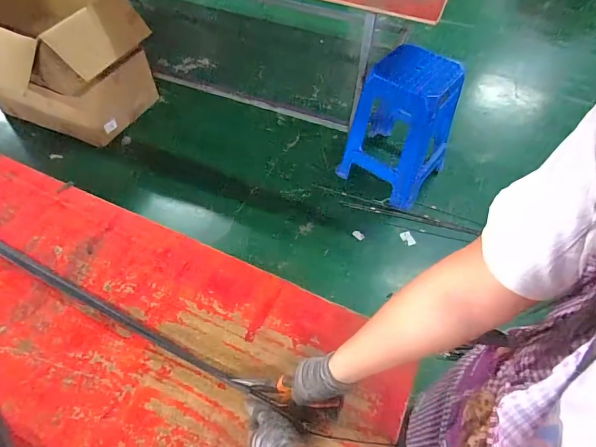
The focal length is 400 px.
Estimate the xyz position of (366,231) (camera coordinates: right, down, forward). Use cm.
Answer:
(29.7, 3.6, 172.3)

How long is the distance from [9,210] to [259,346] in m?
0.589

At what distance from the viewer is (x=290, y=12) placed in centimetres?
259.9

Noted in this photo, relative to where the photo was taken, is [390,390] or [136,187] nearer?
[390,390]

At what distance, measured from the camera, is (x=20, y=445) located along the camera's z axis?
559 millimetres

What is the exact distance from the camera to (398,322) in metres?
0.443

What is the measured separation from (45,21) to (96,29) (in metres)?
0.589

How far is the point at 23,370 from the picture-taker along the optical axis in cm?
62.2

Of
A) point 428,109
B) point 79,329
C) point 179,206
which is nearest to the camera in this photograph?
point 79,329

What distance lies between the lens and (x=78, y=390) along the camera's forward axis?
0.608 metres

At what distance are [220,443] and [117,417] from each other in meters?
0.159

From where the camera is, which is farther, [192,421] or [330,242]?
[330,242]

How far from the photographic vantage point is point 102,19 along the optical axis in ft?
5.588

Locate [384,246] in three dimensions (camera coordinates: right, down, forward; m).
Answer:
(0.370, 0.101, 1.702)

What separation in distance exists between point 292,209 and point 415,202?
566 mm

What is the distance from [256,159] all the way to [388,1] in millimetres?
951

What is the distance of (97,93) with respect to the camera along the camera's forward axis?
1.834 meters

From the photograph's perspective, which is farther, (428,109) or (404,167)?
(404,167)

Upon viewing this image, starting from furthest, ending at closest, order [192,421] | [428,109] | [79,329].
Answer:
1. [428,109]
2. [79,329]
3. [192,421]

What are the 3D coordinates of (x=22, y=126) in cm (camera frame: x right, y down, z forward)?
(-142.5, -50.3, 205.2)

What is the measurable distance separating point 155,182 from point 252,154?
0.503m

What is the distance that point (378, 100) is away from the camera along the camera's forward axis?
162.0 cm

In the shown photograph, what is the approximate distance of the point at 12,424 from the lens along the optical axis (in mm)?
575
